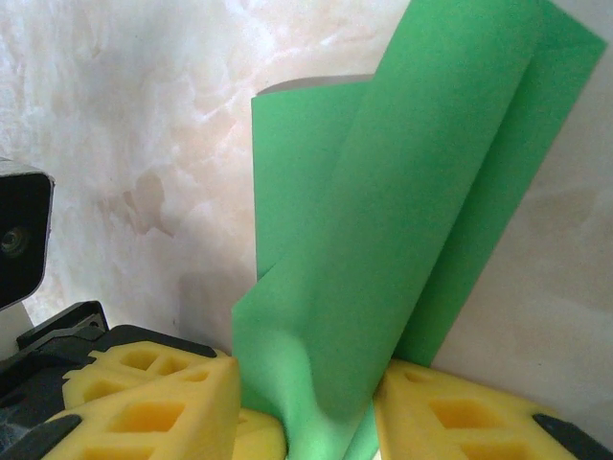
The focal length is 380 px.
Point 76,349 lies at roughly 12.3 centimeters from the camera.
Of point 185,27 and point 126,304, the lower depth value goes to point 185,27.
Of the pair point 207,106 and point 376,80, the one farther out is point 207,106.
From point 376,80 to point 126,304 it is 18.0 centimeters.
